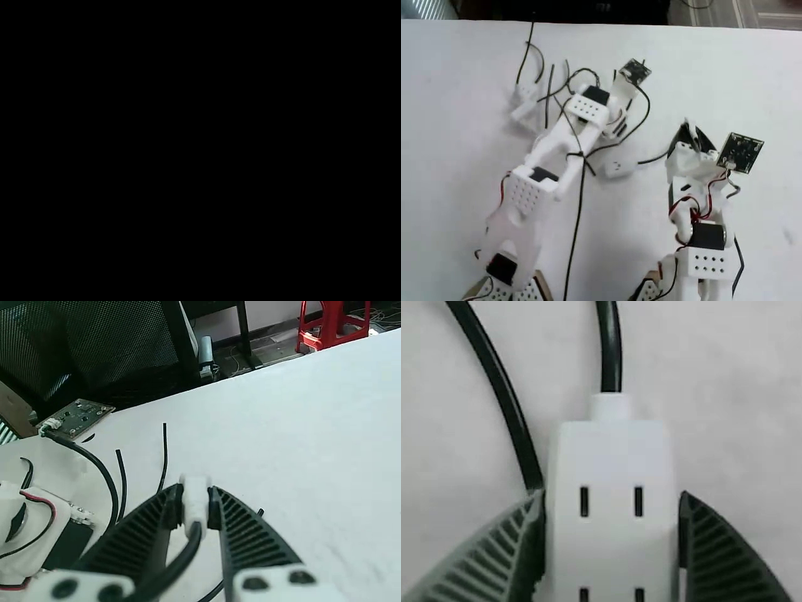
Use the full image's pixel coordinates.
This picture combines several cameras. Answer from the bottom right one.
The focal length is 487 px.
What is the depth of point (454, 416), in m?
0.133
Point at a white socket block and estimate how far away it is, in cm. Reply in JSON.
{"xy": [609, 539], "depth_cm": 10.8}
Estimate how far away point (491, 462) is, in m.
0.134
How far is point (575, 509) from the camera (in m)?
0.109
